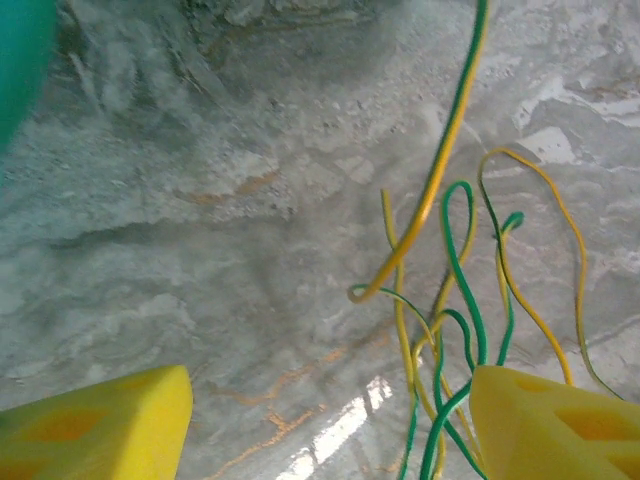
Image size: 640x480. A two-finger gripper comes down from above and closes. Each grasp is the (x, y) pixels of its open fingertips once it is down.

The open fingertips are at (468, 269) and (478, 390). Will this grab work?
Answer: No

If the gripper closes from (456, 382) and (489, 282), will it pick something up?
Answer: No

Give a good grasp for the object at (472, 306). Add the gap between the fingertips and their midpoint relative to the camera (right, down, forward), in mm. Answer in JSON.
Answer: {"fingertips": [[423, 345], [518, 314]], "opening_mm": 53, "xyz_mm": [65, 39, 171]}

